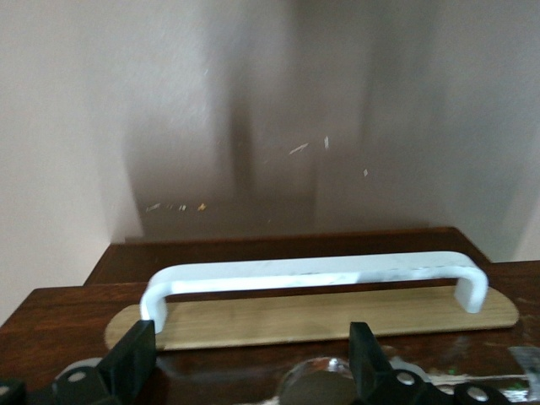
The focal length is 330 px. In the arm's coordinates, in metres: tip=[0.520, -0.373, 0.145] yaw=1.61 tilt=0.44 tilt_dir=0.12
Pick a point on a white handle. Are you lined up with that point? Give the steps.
White handle: at (313, 277)
Spot straight below the gripper: (252, 329)
Offset right in the picture ≈ 0.029 m
Offset up in the picture ≈ 0.035 m
Picture right, in the arm's axes = (cos(yaw), sin(yaw)) = (cos(1.61), sin(1.61)) = (-0.039, 0.999)
Picture up, in the arm's axes = (-sin(yaw), cos(yaw)) = (-0.999, -0.039)
Move = offset right * picture right + offset up * picture up = 0.029 * (-0.039, 0.999) + 0.035 * (-0.999, -0.039) = (-0.036, 0.028) m
Target = tip + move = (0.520, -0.373) + (-0.036, 0.028) = (0.484, -0.345) m
Length of the move = sqrt((-0.036)^2 + 0.028^2) = 0.046 m
Lined up (within 0.02 m)? 0.046 >= 0.02, so no
